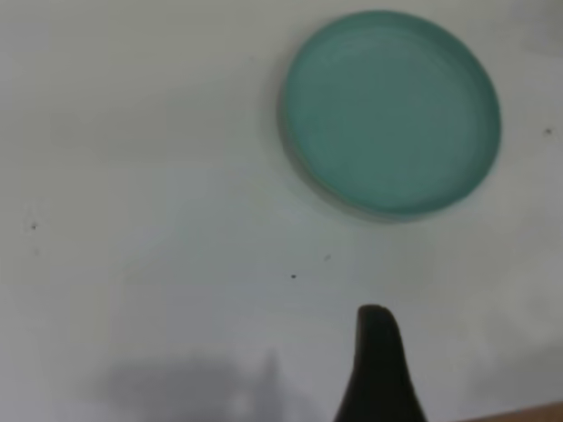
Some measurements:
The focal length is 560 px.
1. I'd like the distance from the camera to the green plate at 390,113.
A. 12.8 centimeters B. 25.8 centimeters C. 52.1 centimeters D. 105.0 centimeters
C.
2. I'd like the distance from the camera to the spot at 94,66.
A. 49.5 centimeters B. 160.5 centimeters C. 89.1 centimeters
A.
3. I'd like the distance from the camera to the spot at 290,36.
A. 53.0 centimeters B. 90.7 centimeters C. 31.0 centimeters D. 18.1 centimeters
A.
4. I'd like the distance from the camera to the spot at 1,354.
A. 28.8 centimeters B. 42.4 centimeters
B.
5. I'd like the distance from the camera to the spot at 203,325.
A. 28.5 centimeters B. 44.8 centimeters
B.
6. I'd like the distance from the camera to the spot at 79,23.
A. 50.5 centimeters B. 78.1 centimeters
A.
